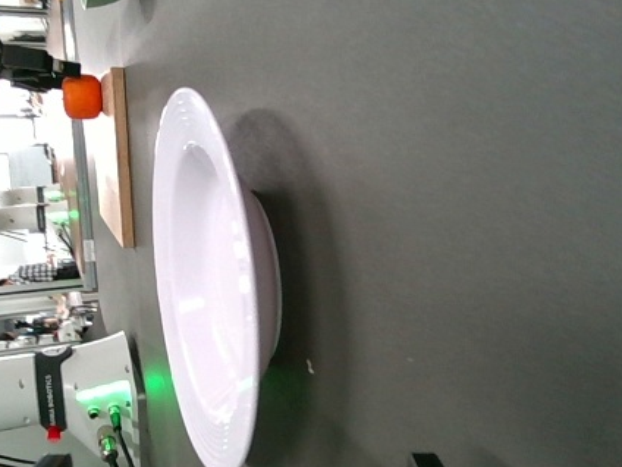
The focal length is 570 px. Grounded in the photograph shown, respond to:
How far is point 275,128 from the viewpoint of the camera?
284mm

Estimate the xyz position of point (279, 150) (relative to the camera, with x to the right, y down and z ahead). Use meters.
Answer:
(-0.016, -0.040, 0.280)

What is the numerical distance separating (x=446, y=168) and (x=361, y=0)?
0.076 meters

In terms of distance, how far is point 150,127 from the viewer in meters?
0.580

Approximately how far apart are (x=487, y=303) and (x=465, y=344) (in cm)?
1.6

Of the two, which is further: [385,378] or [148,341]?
[148,341]

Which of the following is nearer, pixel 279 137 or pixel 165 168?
pixel 279 137

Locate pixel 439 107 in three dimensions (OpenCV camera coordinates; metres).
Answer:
(0.037, -0.037, 0.173)

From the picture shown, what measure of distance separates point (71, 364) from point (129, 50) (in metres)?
0.451

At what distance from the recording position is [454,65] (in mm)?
167

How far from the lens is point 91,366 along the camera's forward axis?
80.6 cm

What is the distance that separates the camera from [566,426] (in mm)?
136

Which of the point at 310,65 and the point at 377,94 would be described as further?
the point at 310,65

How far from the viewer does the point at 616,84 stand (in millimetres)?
123

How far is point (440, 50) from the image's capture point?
0.172 m

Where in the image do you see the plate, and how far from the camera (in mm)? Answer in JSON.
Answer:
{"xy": [211, 287], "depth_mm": 354}

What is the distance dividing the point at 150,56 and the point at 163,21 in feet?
0.227

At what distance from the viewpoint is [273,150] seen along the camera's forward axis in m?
0.285
